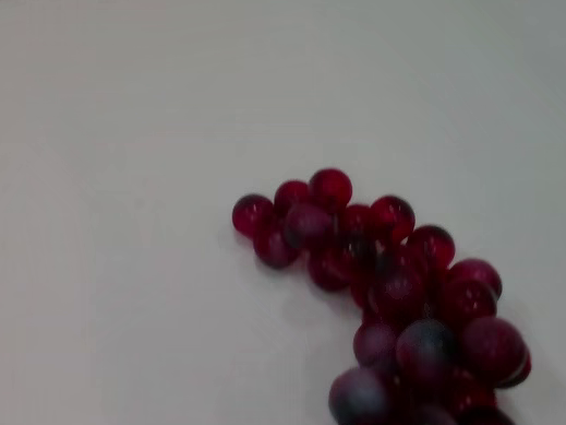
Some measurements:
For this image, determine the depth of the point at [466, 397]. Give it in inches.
Looking through the camera, the point at [466, 397] is about 8.3 in away.
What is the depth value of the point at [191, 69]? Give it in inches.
Measured from the camera, the point at [191, 69] is 16.0 in away.
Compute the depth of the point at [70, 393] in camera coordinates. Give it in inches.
The range from the camera to the point at [70, 393] is 10.2 in.
